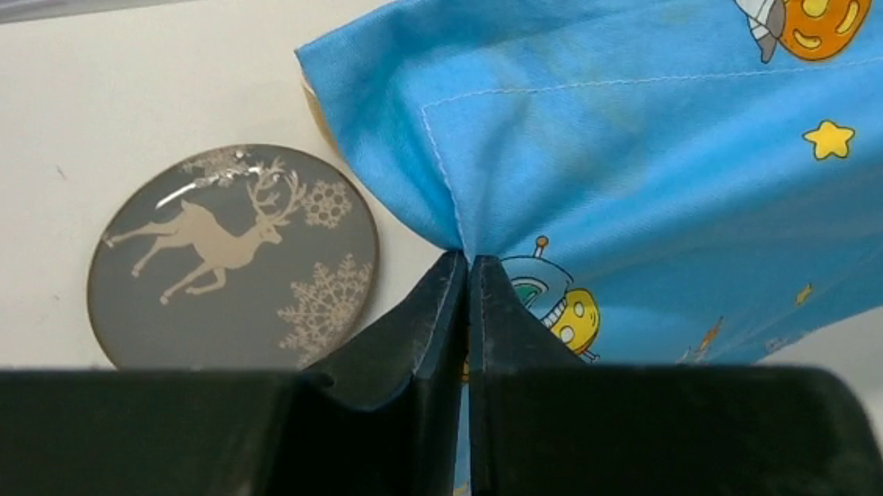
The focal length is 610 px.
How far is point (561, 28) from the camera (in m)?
0.147
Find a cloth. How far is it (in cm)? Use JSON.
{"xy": [713, 163], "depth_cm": 15.1}
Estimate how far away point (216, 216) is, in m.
0.495
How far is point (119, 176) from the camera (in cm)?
51.4
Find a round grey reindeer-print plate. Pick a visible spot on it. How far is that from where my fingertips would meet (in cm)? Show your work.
Where the fingertips would meet: at (471, 267), depth ≈ 14.9 cm
Round grey reindeer-print plate: at (238, 262), depth ≈ 48.0 cm
Ahead = object depth − fingertip depth = 48.0 − 14.9 = 33.1 cm
Right of the fingertips ≈ -19.7 cm
Down from the fingertips ≈ 3.4 cm
Straight-line distance = √(ahead² + right² + down²) = √(33.1² + (-19.7)² + 3.4²) = 38.7 cm
